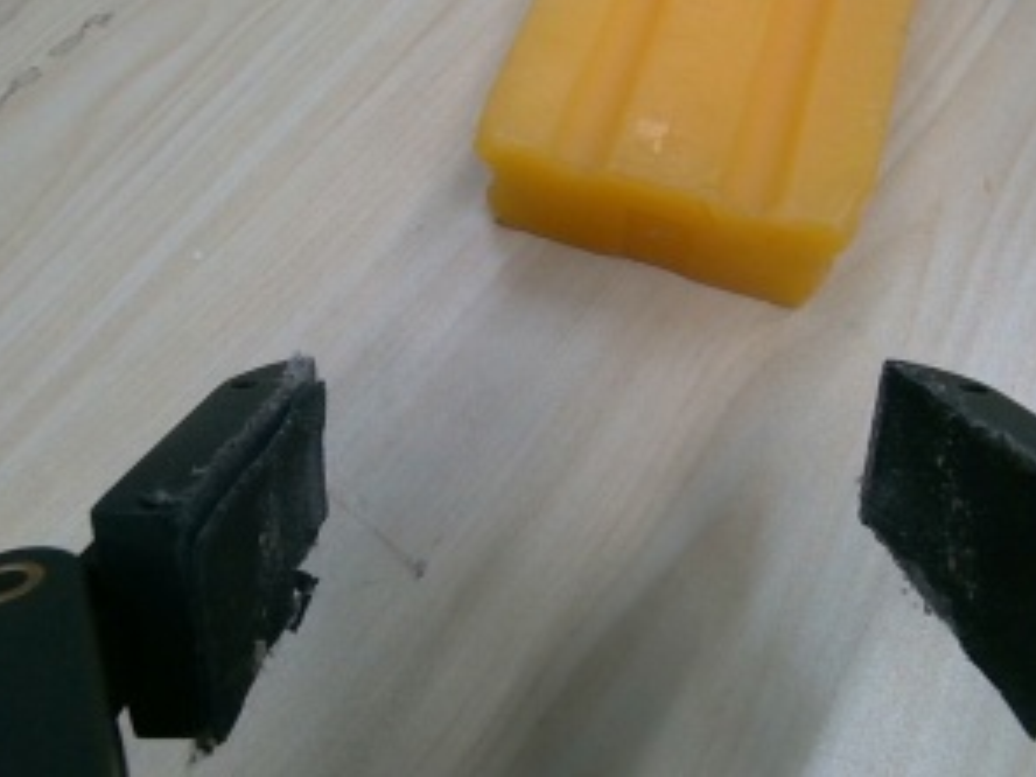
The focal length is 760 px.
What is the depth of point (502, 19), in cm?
18.7
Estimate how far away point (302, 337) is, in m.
0.159
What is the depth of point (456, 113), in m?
0.177
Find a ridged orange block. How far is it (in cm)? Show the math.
Location: (684, 117)
Endpoints: (514, 47), (887, 128)
Apparent size = sqrt((887 - 514)^2 + (128 - 47)^2) = 382 px
True size ≈ 6.9 cm
Depth = focal length * true size / apparent size = 760 * 6.9 / 382 = 13.7 cm
